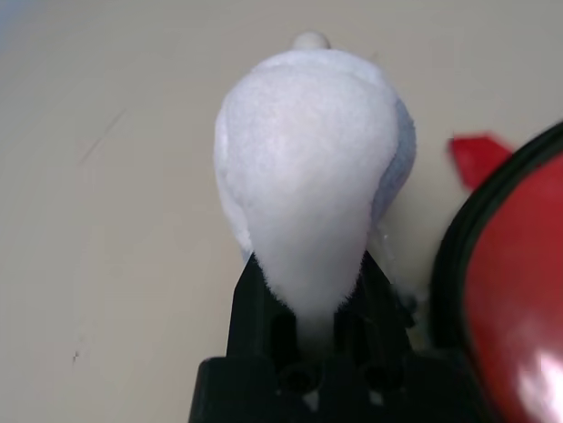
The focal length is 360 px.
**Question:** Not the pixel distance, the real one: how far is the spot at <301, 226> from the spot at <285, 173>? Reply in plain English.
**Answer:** The vector from the spot at <301, 226> to the spot at <285, 173> has a length of 0.010 m.

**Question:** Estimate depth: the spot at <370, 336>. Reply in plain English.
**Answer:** From the lens, the spot at <370, 336> is about 0.074 m away.

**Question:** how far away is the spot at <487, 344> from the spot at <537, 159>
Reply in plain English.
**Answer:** The distance of the spot at <537, 159> from the spot at <487, 344> is about 0.081 m.

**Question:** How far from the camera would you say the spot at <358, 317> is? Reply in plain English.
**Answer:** The camera is separated from the spot at <358, 317> by 0.078 m.

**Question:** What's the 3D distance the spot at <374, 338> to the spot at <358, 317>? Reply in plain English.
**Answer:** The direct distance between the spot at <374, 338> and the spot at <358, 317> works out to 0.006 m.

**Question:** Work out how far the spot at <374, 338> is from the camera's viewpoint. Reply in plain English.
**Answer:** Looking through the camera, the spot at <374, 338> is about 0.073 m away.

